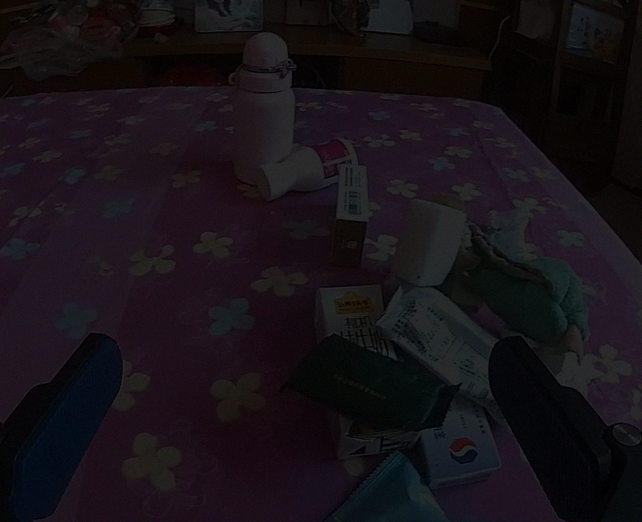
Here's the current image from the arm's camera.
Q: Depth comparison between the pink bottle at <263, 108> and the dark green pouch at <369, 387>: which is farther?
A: pink bottle
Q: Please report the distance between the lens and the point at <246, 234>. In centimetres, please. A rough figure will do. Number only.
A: 42
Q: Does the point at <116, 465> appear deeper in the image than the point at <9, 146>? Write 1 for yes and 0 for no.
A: 0
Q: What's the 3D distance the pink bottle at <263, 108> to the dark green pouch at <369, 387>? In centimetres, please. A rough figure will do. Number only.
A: 32
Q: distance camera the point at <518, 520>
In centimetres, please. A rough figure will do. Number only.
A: 21
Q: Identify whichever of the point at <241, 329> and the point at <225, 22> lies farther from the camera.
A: point at <225, 22>
